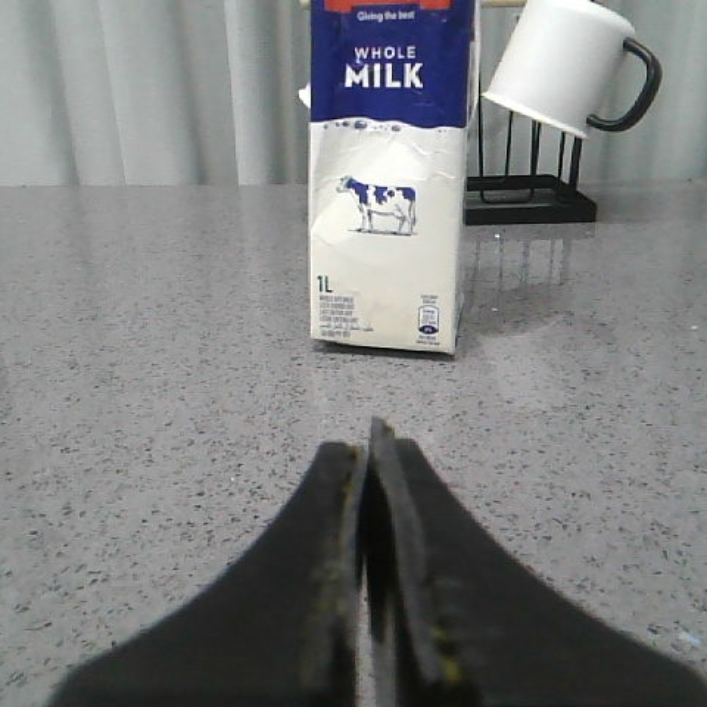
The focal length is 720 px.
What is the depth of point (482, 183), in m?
0.70
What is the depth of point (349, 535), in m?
0.09
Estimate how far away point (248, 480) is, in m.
0.27
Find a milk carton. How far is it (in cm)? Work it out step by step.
Pixel: (391, 62)
Endpoints: (310, 173), (465, 176)
Apparent size = √((465 - 310)² + (176 - 173)²) = 155 px
True size ≈ 7.3 cm
Depth = focal length × true size / apparent size = 720 × 7.3 / 155 = 33.9 cm
